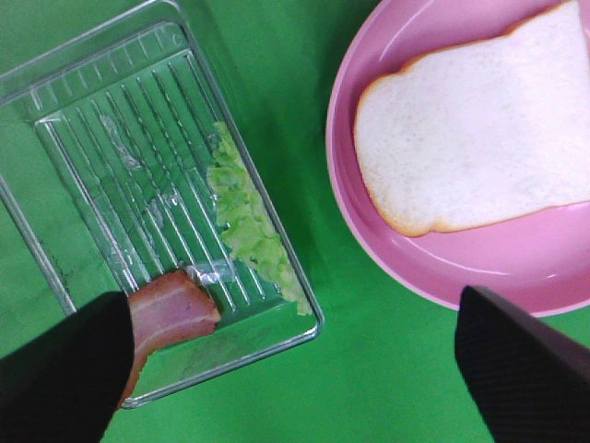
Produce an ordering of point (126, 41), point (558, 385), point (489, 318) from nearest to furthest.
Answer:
point (558, 385) → point (489, 318) → point (126, 41)

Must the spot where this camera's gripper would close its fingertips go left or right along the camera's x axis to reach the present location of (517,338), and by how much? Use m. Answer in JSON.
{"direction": "right", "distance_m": 0.046}

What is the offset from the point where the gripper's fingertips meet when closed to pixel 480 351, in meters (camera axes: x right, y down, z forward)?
(0.044, 0.004, -0.013)

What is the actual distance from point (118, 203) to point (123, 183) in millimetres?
14

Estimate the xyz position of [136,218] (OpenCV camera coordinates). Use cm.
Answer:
(-10.3, 1.1, 30.2)

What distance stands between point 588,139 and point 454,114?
0.072 meters

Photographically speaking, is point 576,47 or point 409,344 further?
point 409,344

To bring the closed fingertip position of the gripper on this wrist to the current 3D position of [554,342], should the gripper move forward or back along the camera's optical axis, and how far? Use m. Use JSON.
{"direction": "back", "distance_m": 0.032}

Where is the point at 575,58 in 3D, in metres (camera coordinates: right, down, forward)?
(0.147, -0.074, 0.239)

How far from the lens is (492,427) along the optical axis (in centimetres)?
10.5

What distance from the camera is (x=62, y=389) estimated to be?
0.087 m

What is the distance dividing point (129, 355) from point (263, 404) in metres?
0.230

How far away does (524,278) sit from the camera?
27.9cm

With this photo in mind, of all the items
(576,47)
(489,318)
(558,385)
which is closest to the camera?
(558,385)

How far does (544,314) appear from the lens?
0.855 feet

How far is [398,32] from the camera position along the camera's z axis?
25.3cm

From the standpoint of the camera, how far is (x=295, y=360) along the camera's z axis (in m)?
0.314

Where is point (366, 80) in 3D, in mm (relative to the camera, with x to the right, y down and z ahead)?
(41, -67, 252)

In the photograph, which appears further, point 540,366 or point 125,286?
point 125,286

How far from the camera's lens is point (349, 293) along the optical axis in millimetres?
301

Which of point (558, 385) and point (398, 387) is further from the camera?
point (398, 387)

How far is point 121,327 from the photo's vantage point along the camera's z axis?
0.370 feet

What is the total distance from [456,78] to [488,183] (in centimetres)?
6.0

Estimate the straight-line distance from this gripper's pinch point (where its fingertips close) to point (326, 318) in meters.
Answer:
0.192

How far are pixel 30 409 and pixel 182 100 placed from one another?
0.232 meters

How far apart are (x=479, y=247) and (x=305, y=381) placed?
14.8 centimetres

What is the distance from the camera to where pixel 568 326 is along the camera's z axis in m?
0.296
